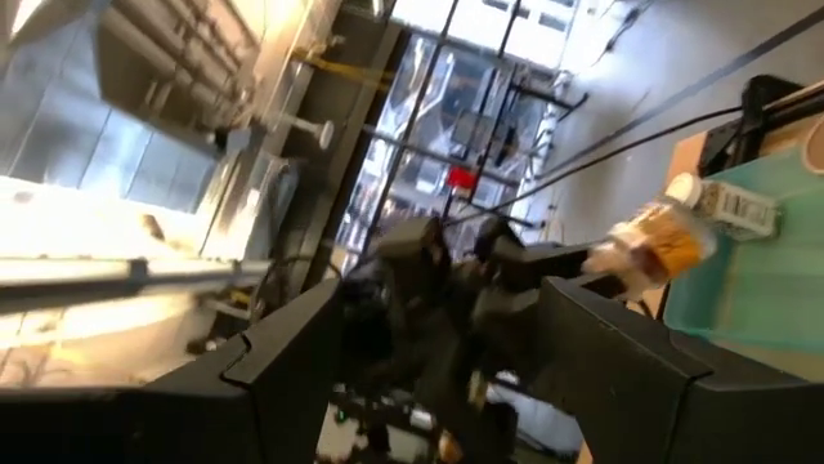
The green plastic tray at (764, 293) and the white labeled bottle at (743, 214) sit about 8.6 cm from each other.
